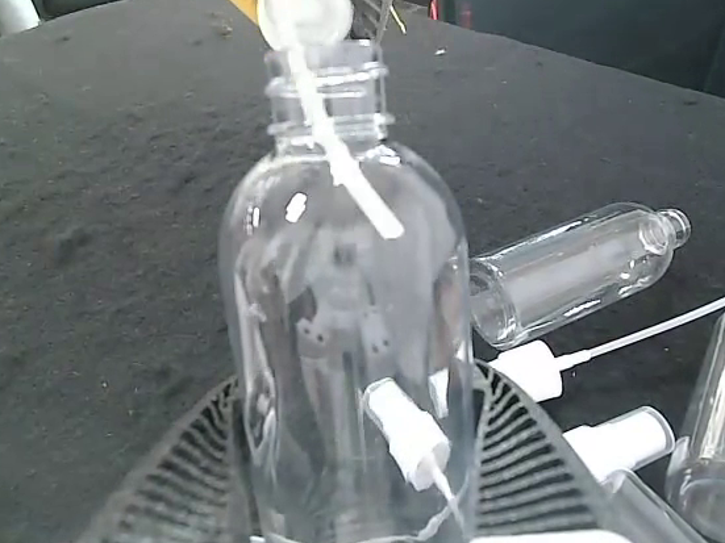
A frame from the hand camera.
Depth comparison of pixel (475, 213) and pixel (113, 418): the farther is pixel (475, 213).
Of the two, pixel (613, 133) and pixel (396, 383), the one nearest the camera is pixel (396, 383).
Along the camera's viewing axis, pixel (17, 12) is 144.0 cm out.
